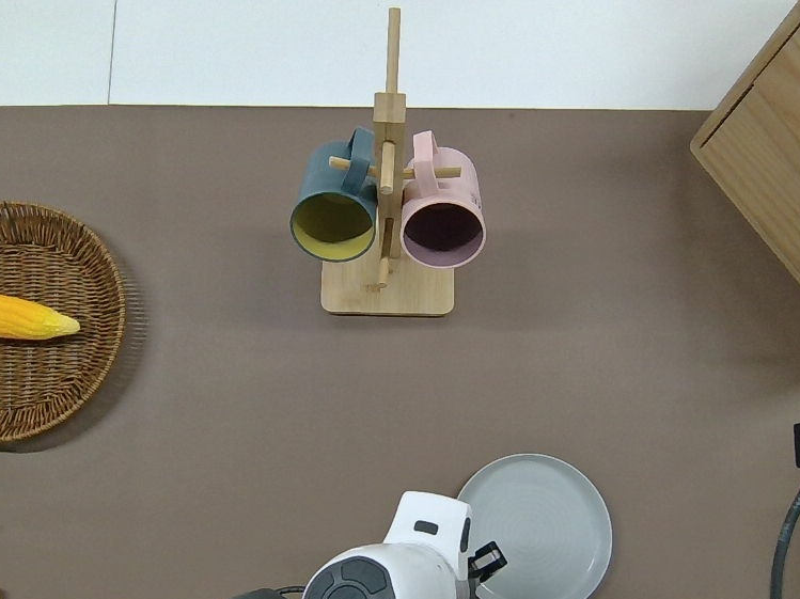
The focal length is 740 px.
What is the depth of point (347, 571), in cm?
52.3
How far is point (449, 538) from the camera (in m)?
0.65
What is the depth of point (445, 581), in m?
0.61
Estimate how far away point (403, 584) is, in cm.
52.6
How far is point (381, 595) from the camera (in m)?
0.51
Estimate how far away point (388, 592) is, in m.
0.51
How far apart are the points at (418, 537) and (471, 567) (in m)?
0.09
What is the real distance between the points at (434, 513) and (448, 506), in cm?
1.4
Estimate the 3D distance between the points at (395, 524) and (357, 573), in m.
0.15
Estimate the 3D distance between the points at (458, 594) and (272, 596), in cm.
15.5
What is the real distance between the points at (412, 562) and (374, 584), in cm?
5.6
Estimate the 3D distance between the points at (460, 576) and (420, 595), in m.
0.11
